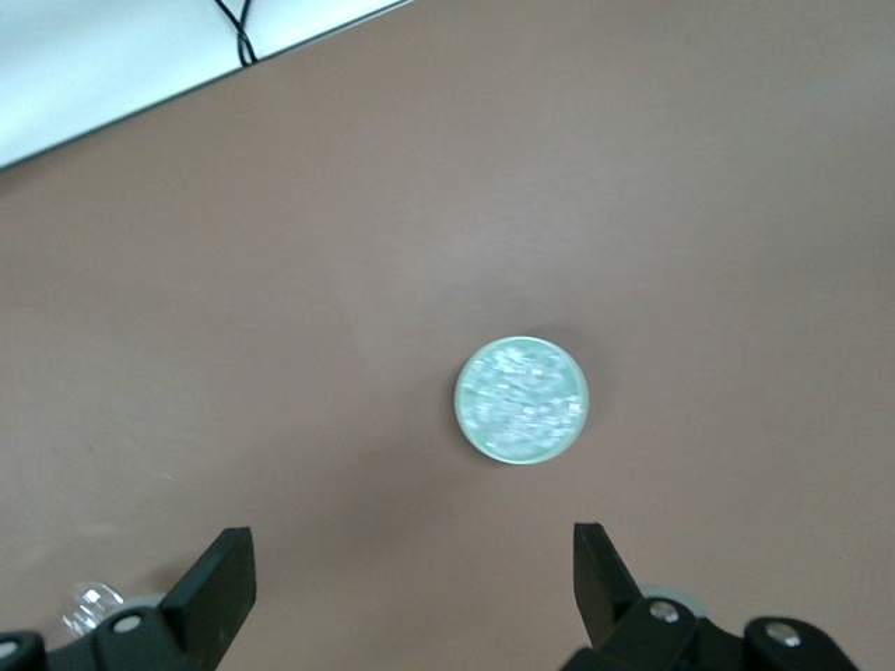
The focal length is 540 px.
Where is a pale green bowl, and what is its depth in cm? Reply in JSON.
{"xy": [520, 394], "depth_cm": 57.8}
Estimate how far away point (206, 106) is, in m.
0.611
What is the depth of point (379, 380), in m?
0.619
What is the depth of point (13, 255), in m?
0.615
